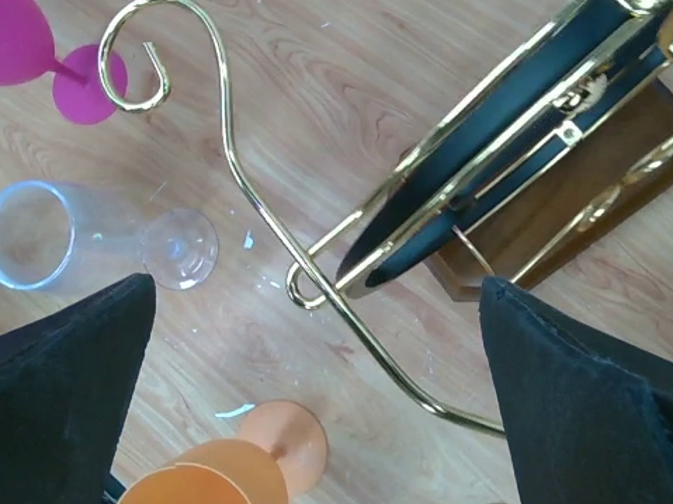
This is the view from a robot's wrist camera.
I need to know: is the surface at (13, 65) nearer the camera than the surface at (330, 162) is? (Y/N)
Y.
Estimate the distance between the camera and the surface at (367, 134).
437 mm.
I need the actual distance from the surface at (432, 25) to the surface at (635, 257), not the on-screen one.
236 mm.
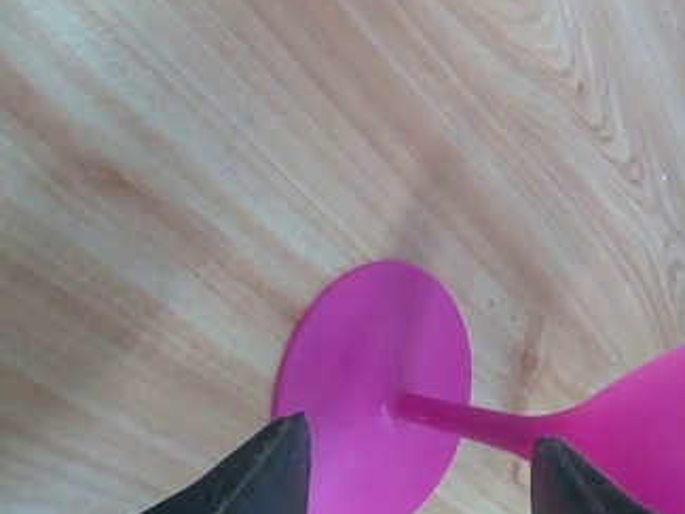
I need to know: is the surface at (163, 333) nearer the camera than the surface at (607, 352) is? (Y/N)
Y.
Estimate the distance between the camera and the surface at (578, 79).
279 mm.
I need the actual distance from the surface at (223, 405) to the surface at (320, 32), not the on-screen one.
89 mm.
